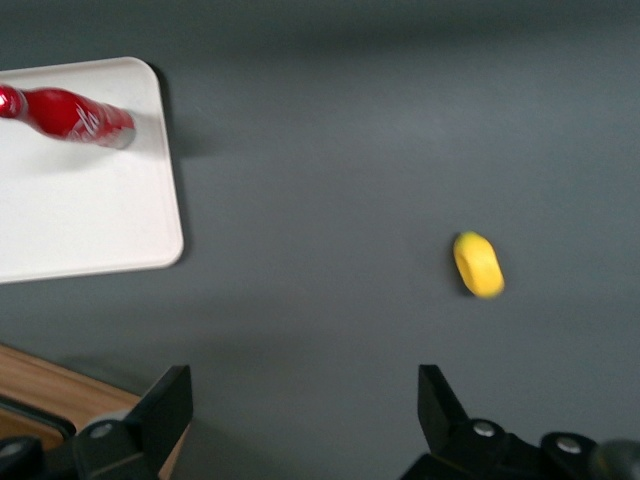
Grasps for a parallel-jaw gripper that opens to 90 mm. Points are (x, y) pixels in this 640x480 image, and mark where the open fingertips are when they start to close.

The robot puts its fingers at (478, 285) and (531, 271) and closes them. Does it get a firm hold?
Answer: No

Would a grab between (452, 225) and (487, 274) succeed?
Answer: No

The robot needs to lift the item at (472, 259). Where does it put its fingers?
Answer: [[465, 295], [485, 231]]

